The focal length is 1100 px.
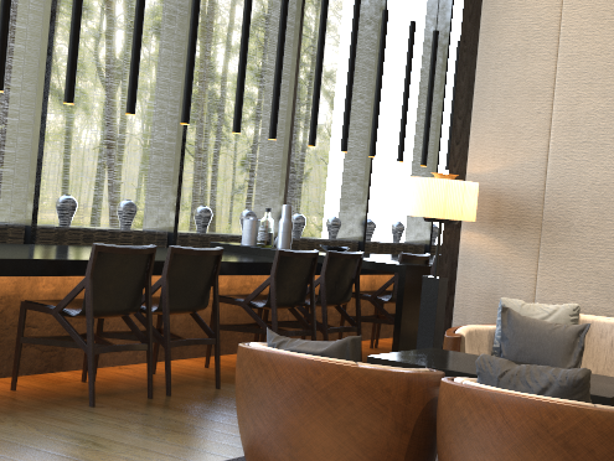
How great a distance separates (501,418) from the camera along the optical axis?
10.9 ft

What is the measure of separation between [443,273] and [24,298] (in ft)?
7.77

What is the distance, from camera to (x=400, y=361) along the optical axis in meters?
4.45

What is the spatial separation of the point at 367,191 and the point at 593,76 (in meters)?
5.97

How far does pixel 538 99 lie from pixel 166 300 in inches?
91.2

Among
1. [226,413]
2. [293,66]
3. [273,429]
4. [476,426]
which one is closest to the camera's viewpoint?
[476,426]

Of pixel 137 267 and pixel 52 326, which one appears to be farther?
pixel 52 326

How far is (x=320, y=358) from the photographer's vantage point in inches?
148

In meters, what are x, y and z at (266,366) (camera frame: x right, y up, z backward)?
(-0.14, -0.47, -3.84)

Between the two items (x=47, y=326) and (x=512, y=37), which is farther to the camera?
(x=47, y=326)

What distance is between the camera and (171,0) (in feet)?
29.3

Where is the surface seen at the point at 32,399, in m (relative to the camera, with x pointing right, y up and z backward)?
(-1.39, -0.86, -5.71)

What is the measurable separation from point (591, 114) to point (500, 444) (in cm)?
283

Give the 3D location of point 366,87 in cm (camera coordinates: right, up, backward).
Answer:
(64, 152, -1163)

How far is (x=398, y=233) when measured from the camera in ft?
40.9

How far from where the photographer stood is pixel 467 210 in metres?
5.70

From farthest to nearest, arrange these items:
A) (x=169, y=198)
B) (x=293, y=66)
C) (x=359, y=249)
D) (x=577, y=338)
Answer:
(x=359, y=249), (x=293, y=66), (x=169, y=198), (x=577, y=338)

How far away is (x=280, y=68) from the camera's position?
8.14 meters

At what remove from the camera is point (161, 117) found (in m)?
9.23

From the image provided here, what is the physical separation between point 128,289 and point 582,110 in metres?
2.59

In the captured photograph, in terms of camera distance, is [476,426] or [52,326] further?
[52,326]

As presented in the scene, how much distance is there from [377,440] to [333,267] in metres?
3.78

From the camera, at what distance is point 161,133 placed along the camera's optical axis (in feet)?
29.5
